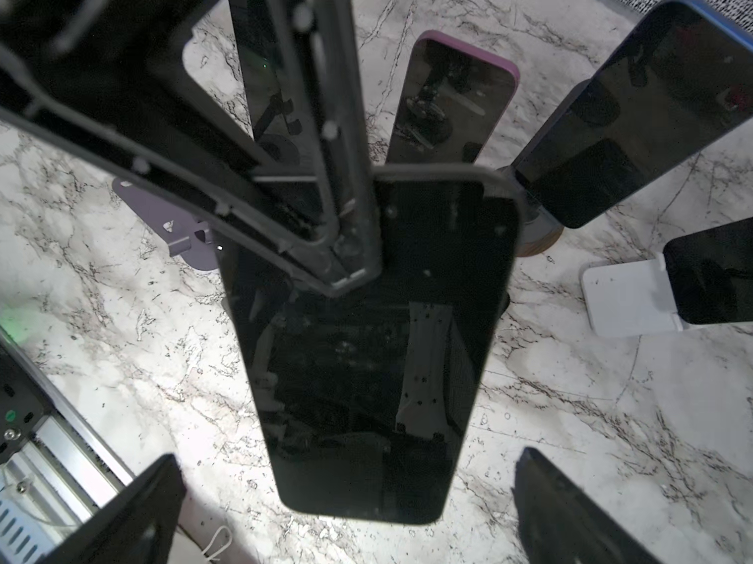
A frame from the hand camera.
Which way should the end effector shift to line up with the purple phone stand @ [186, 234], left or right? The purple phone stand? left.
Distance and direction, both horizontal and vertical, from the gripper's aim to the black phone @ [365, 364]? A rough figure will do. 0.01 m to the right and 0.02 m up.
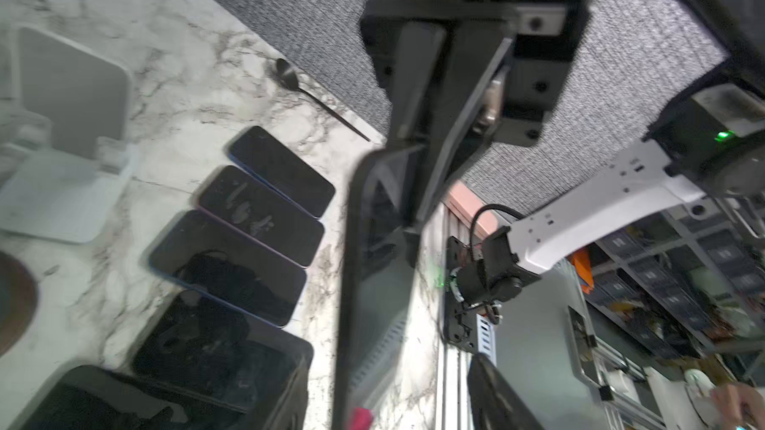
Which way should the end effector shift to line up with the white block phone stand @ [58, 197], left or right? The white block phone stand? left.
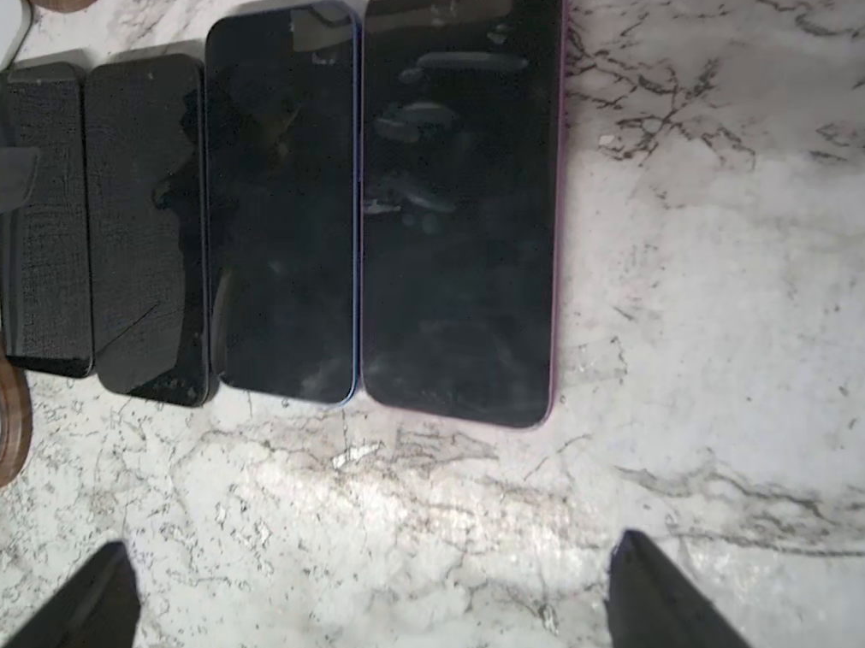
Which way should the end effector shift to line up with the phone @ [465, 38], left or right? The phone @ [465, 38]? right.
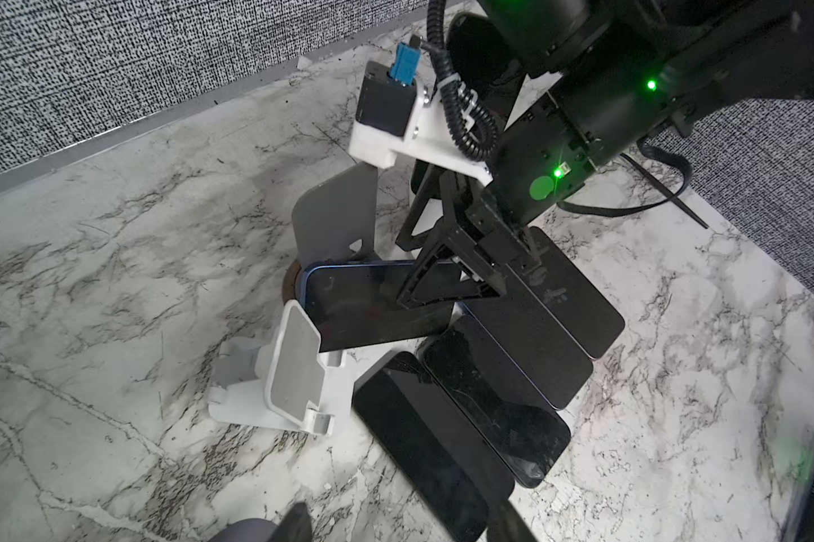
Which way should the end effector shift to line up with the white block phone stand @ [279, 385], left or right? The white block phone stand @ [279, 385]? left.
